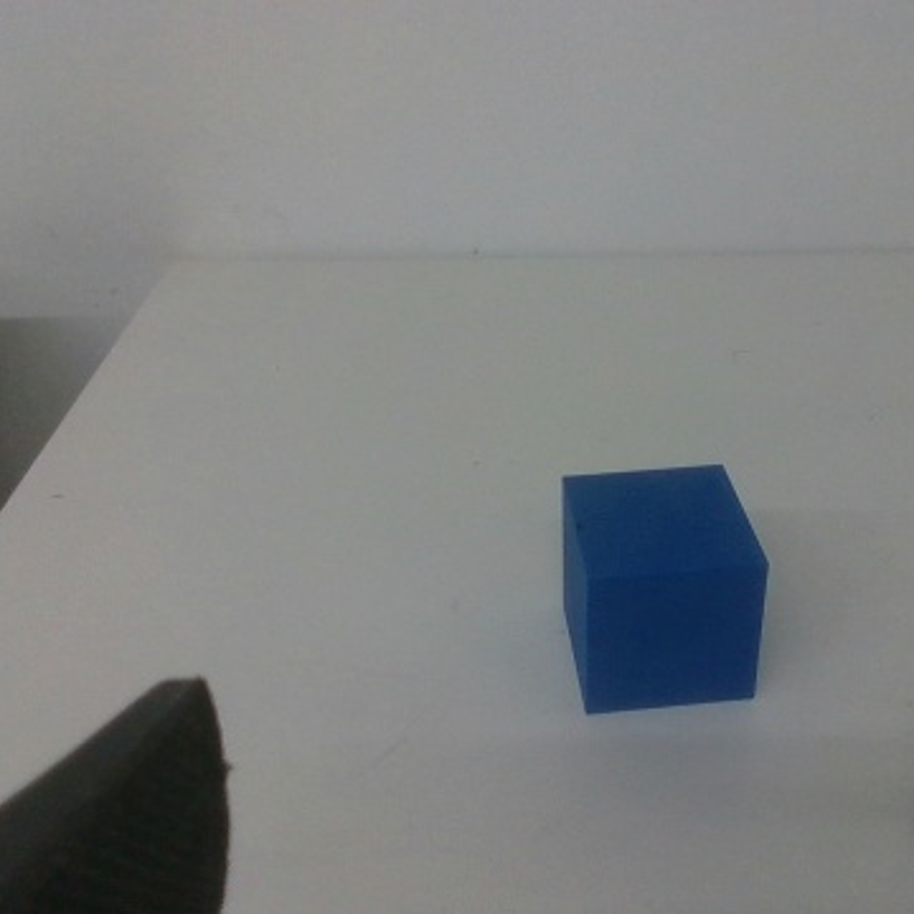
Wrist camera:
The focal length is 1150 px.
How far does the arm still need to advance before the fingertips are even with the blue cube at (661, 547)?
=> roughly 185 mm
Compute the lateral displacement of the blue cube at (661, 547) from the center of the fingertips.
=> right: 28 mm
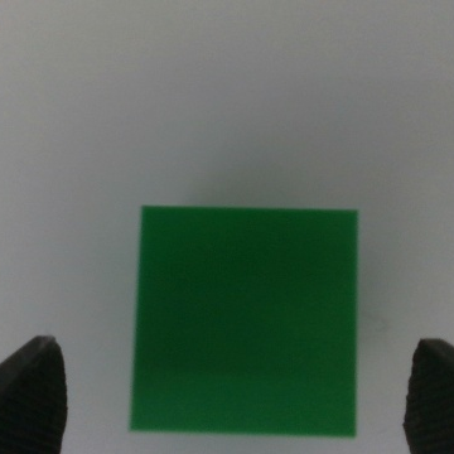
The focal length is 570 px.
How far does the arm still need to advance before the fingertips are even with the green cube at (246, 371)?
=> roughly 13 mm
Compute the lateral displacement of the green cube at (246, 371) from the center of the fingertips.
=> right: 3 mm
